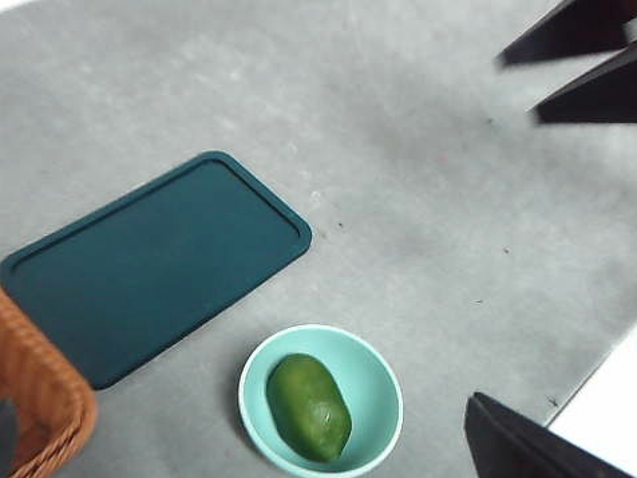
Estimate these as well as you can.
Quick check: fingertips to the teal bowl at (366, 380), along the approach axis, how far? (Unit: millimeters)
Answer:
Around 310 mm
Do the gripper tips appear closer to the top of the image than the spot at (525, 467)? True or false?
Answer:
True
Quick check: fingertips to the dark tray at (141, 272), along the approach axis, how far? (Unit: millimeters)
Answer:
Around 419 mm
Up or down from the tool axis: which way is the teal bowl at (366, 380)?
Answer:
Down
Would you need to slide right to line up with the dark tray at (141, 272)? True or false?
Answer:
False
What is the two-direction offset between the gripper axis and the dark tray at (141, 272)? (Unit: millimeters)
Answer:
Left: 97 mm; down: 131 mm
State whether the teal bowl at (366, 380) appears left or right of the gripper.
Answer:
Right
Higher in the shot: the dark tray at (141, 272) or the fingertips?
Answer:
The dark tray at (141, 272)
